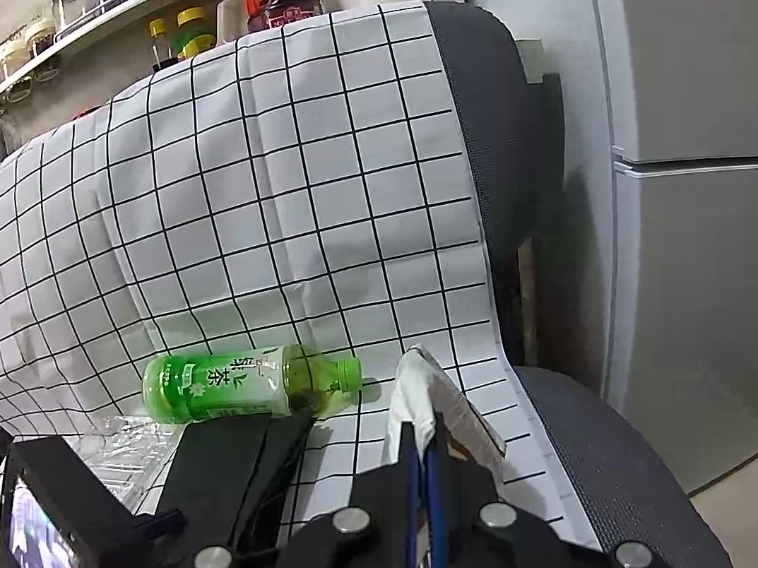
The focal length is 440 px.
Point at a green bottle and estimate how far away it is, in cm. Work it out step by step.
Pixel: (275, 380)
Endpoints: (249, 351), (254, 413)
Span in the image = √((254 − 249)² + (413 − 351)²) = 62 px
Real span ≈ 5.3 cm
Depth = focal length × real span / span in the image = 440 × 5.3 / 62 = 37.6 cm
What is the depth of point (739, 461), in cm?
64.4
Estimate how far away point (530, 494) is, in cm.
25.4
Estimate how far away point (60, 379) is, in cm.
35.7
